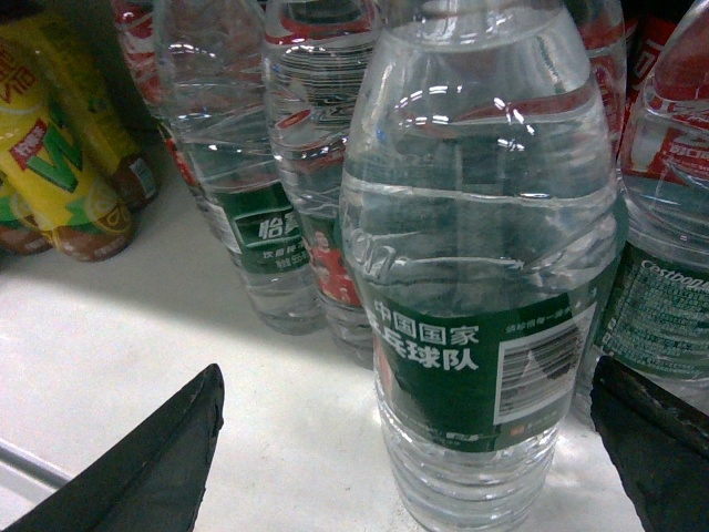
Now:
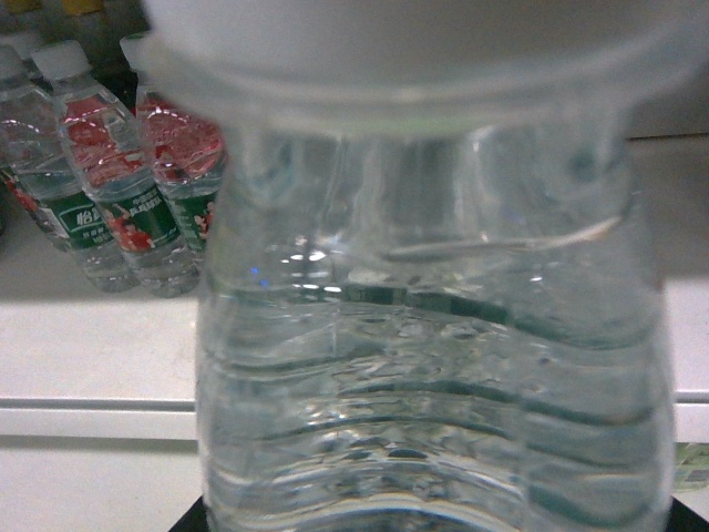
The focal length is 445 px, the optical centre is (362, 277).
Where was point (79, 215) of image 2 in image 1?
[263, 223]
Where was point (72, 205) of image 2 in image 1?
[256, 207]
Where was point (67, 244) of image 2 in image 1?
[236, 262]
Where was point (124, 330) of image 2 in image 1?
[300, 417]
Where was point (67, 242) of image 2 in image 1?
[237, 259]
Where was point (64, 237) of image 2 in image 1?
[235, 252]
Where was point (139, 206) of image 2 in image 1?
hidden
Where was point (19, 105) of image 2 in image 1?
[201, 13]
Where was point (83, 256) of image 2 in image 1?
[255, 282]
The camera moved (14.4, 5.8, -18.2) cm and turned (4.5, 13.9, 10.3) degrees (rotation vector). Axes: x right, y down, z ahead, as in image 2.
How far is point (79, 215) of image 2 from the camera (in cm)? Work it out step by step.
Same point in image 1: (263, 223)
Lens distortion: small
Corrected for the turn = (263, 223) rotated by (-4.5, -13.9, -10.3) degrees = (136, 285)
Parallax in y = 285 − 215 = 70 px
Pixels from centre = 285 − 277 = 8 px
Depth = (focal length × move down − pixels from centre × move ahead) / parallax = (445 × 5.8 − 8 × (-18.2)) / 70 = (2581 − (-145.6)) / 70 = 2726.6 / 70 = 39.0 cm
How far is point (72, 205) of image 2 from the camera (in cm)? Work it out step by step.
Same point in image 1: (256, 207)
Lens distortion: small
Corrected for the turn = (256, 207) rotated by (-4.5, -13.9, -10.3) degrees = (125, 269)
Parallax in y = 269 − 205 = 64 px
Pixels from centre = 269 − 277 = -8 px
Depth = (focal length × move down − pixels from centre × move ahead) / parallax = (445 × 5.8 − (-8) × (-18.2)) / 64 = (2581 − 145.6) / 64 = 2435.4 / 64 = 38.1 cm
